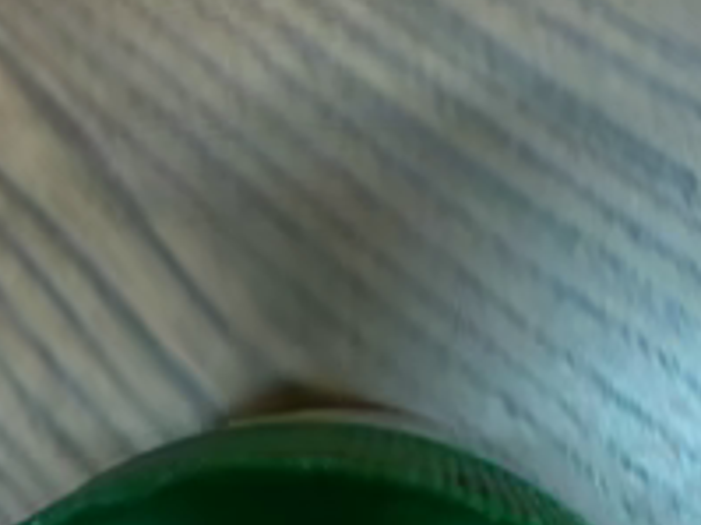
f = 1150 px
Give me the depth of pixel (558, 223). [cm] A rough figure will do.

Roughly 16 cm from the viewpoint.

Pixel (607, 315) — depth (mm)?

The camera is 155 mm from pixel (607, 315).

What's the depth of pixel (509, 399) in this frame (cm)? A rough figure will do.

15 cm, roughly.

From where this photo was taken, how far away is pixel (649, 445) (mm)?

It's 153 mm away.

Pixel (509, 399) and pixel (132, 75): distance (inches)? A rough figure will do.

That's roughly 3 in.

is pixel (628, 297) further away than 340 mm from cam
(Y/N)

N

